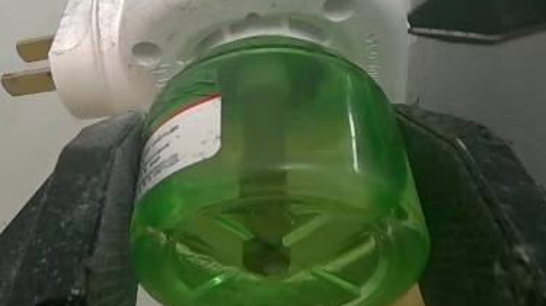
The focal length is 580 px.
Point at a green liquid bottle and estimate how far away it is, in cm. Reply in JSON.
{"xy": [277, 222], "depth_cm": 7.3}
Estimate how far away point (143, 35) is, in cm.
9.8
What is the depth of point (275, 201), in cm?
7.0
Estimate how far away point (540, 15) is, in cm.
15.9
